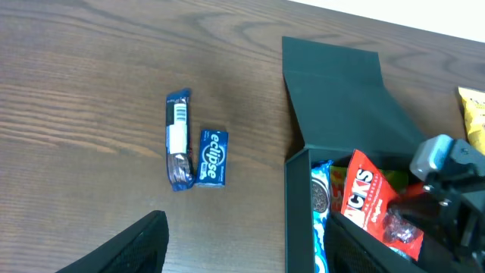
Prompt: How much left-right adjustment before the fingers are lined up with the box at <349, 117>?
A: left: 6 inches B: right: 6 inches
Response: B

Prompt: What forward distance along the approach axis separates the fingertips from the box at <349, 117>?
A: 11 inches B: 5 inches
Response: A

